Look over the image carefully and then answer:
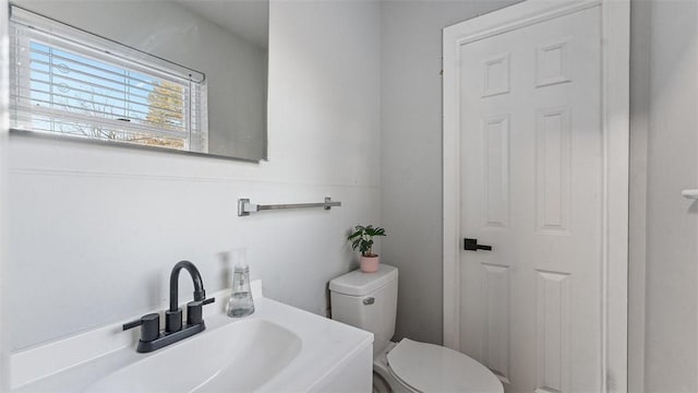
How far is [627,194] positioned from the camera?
3.80 ft

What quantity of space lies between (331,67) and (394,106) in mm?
487

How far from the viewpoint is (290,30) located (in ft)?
3.95

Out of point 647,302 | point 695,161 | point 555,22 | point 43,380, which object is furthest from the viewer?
point 555,22

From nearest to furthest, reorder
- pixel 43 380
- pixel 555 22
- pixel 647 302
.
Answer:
pixel 43 380, pixel 647 302, pixel 555 22

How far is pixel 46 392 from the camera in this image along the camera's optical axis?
58 cm

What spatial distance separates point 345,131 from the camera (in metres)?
1.54

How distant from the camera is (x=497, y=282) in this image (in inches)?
57.4

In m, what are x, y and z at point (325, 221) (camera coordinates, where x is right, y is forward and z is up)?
(-0.11, 1.38, -0.11)

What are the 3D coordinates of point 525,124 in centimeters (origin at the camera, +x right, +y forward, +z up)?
(81, 138, 33)

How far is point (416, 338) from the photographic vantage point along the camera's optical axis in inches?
65.5

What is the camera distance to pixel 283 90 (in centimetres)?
117

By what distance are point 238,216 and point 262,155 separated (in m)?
0.24

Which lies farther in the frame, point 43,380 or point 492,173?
point 492,173

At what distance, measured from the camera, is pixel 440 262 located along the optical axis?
159cm

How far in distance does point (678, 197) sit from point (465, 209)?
0.74 m

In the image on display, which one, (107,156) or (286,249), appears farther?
(286,249)

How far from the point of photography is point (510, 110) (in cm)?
141

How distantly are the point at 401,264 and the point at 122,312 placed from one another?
130 centimetres

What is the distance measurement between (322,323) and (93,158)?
27.1 inches

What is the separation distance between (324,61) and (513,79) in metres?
0.88

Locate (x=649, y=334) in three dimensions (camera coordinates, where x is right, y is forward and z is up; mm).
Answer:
(1084, 1091, -498)

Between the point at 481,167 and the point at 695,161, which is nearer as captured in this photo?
the point at 695,161
